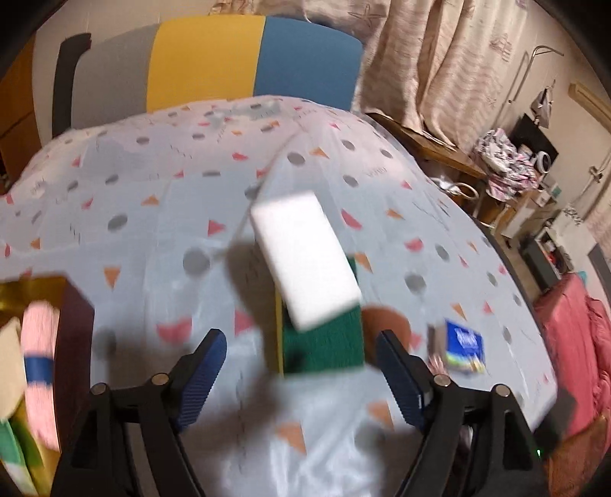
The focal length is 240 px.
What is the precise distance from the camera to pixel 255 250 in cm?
25.6

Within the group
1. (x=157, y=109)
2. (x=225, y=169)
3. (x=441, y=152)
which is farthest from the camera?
(x=441, y=152)

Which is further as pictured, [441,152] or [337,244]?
[441,152]

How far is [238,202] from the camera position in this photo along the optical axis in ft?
1.008

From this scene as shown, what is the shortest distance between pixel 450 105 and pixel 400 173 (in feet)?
2.858

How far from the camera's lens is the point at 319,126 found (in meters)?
0.424

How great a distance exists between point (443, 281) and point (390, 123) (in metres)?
0.794

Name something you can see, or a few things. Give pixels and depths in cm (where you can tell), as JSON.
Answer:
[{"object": "green-and-yellow sponge", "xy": [323, 344], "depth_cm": 17.9}, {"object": "white foam block", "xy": [306, 264], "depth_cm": 17.1}, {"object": "dark box", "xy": [46, 344]}]

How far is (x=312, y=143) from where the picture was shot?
389 millimetres

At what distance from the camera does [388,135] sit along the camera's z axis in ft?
2.186

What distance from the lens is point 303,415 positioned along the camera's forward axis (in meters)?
0.167

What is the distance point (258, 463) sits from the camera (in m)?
0.133

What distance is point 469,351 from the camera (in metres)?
0.207

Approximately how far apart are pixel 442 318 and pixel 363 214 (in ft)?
0.618

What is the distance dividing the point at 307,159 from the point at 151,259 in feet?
0.936

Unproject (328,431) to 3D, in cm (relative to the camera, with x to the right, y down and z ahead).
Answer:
(2.4, 13.8, 16.1)

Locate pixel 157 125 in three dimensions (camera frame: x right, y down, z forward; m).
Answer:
(-0.377, -0.374, 0.451)

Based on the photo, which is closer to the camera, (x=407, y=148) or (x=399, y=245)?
(x=399, y=245)
